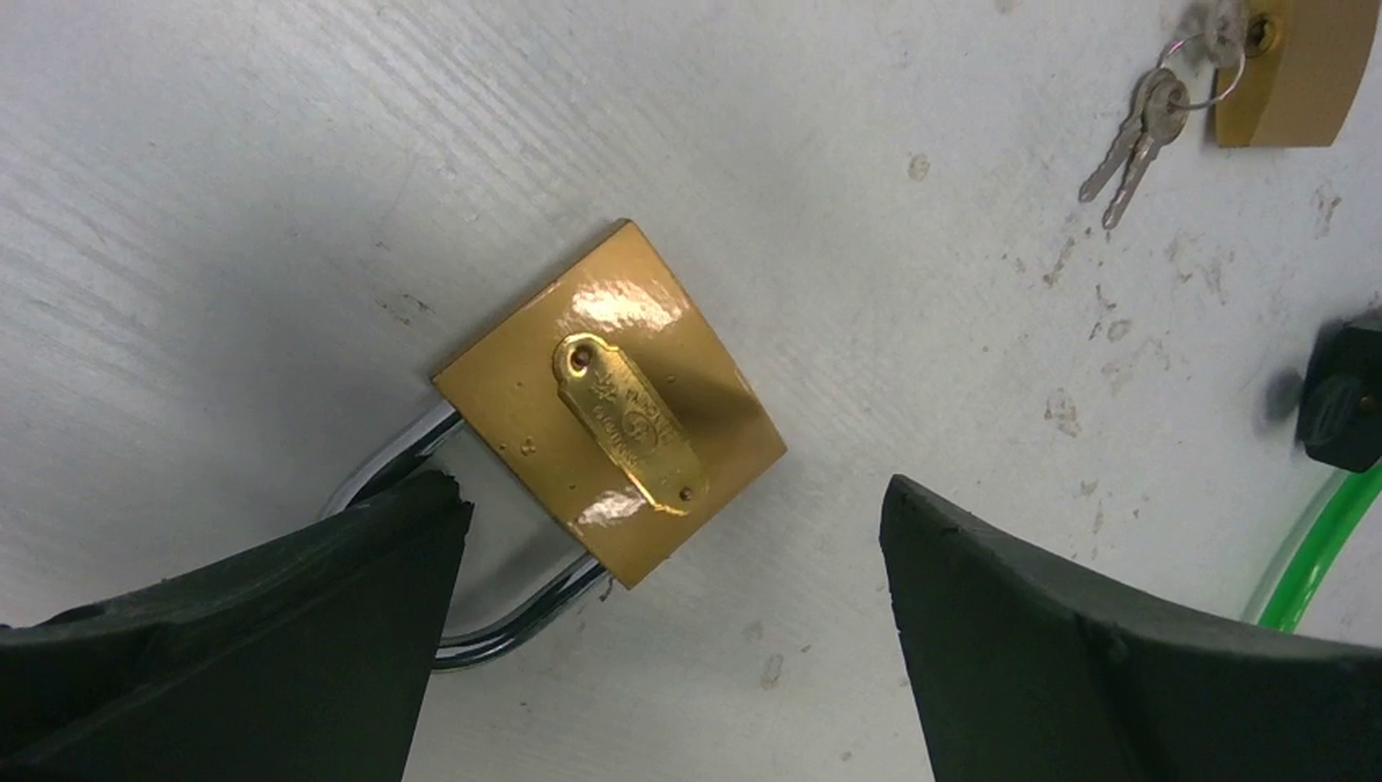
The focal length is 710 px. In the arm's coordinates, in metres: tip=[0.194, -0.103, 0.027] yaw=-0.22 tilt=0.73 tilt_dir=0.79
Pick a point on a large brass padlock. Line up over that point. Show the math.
Large brass padlock: pixel (611, 416)
Where the gripper would land: (651, 469)
Gap right in the picture: about -0.009 m
Gap up in the picture: about 0.013 m
Picture right, in the arm's axes = (cos(yaw), sin(yaw)) = (cos(-0.22), sin(-0.22)) = (0.976, -0.218)
Picture up, in the arm's axes = (-sin(yaw), cos(yaw)) = (0.218, 0.976)
Move = gap right * picture right + gap up * picture up = -0.009 * (0.976, -0.218) + 0.013 * (0.218, 0.976) = (-0.006, 0.015) m
Goal = tip + move = (0.194, -0.103) + (-0.006, 0.015) = (0.188, -0.088) m
Length of the move = sqrt((-0.006)^2 + 0.015^2) = 0.016 m
Lined up to begin with (within 0.02 m)? 0.016 < 0.02, so yes
